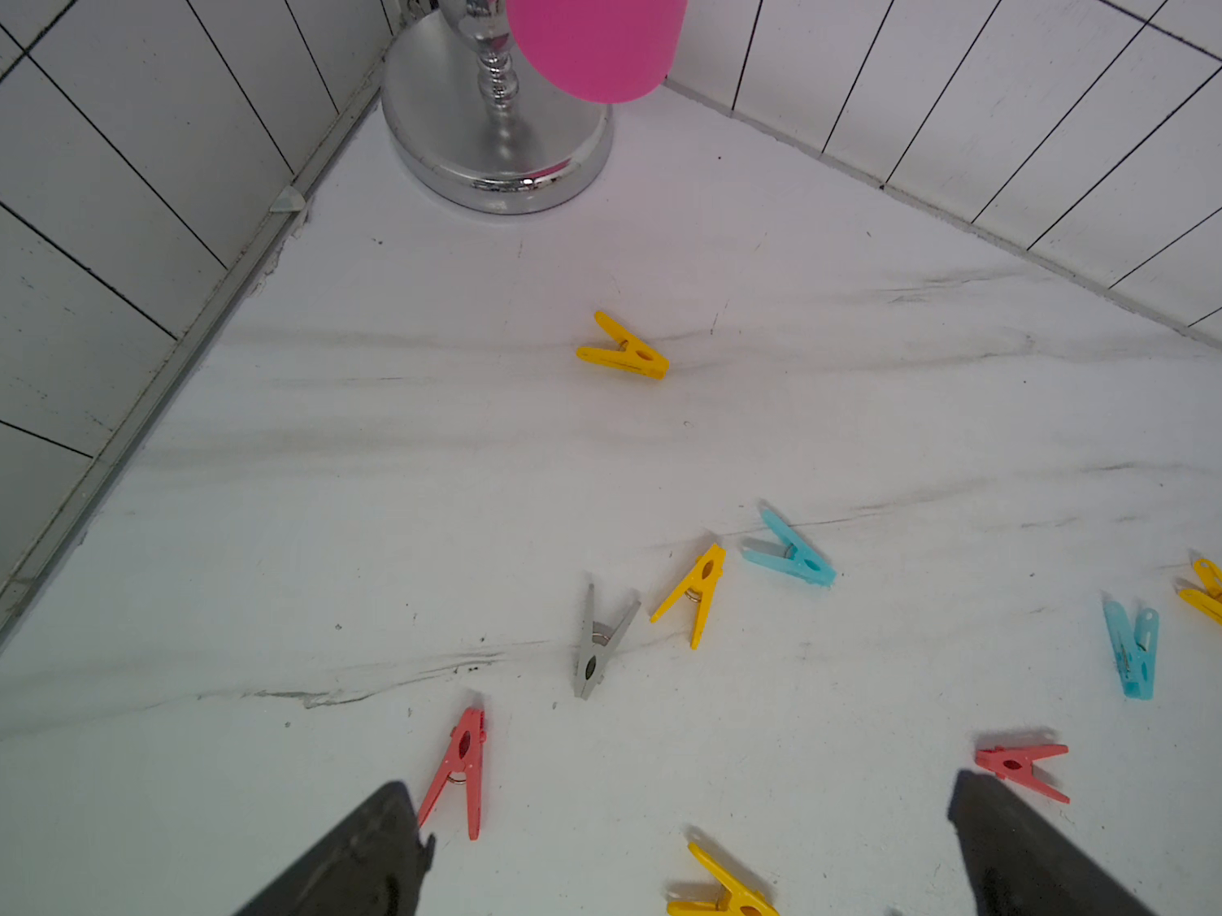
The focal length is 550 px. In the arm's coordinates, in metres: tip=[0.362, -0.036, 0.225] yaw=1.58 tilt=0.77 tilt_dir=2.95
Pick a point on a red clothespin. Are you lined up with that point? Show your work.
Red clothespin: at (464, 753)
Where the gripper would land if lowered vertically: (591, 702)
Offset right in the image: about -0.063 m
Offset up in the image: about -0.022 m
Image right, in the arm's axes = (cos(yaw), sin(yaw)) = (cos(1.58), sin(1.58)) = (-0.009, 1.000)
Image up, in the arm's axes = (-sin(yaw), cos(yaw)) = (-1.000, -0.009)
Move = offset right * image right + offset up * image up = -0.063 * (-0.009, 1.000) + (-0.022) * (-1.000, -0.009) = (0.023, -0.063) m
Target = tip + move = (0.362, -0.036) + (0.023, -0.063) = (0.385, -0.099) m
Distance to move = sqrt(0.023^2 + (-0.063)^2) = 0.067 m
Lined up (within 0.02 m)? 0.067 >= 0.02, so no
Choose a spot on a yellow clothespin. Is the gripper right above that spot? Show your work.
Yellow clothespin: at (697, 587)
Where the gripper would land if lowered vertically: (591, 702)
Offset right in the image: about 0.058 m
Offset up in the image: about 0.057 m
Image right, in the arm's axes = (cos(yaw), sin(yaw)) = (cos(1.58), sin(1.58)) = (-0.009, 1.000)
Image up, in the arm's axes = (-sin(yaw), cos(yaw)) = (-1.000, -0.009)
Move = offset right * image right + offset up * image up = 0.058 * (-0.009, 1.000) + 0.057 * (-1.000, -0.009) = (-0.058, 0.057) m
Target = tip + move = (0.362, -0.036) + (-0.058, 0.057) = (0.304, 0.021) m
Distance to move = sqrt((-0.058)^2 + 0.057^2) = 0.081 m
Lined up (within 0.02 m)? 0.081 >= 0.02, so no
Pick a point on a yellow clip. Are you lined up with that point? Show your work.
Yellow clip: at (638, 357)
Where the gripper would land if lowered vertically: (591, 702)
Offset right in the image: about 0.022 m
Offset up in the image: about 0.190 m
Image right, in the arm's axes = (cos(yaw), sin(yaw)) = (cos(1.58), sin(1.58)) = (-0.009, 1.000)
Image up, in the arm's axes = (-sin(yaw), cos(yaw)) = (-1.000, -0.009)
Move = offset right * image right + offset up * image up = 0.022 * (-0.009, 1.000) + 0.190 * (-1.000, -0.009) = (-0.190, 0.020) m
Target = tip + move = (0.362, -0.036) + (-0.190, 0.020) = (0.172, -0.016) m
Distance to move = sqrt((-0.190)^2 + 0.020^2) = 0.191 m
Lined up (within 0.02 m)? 0.191 >= 0.02, so no
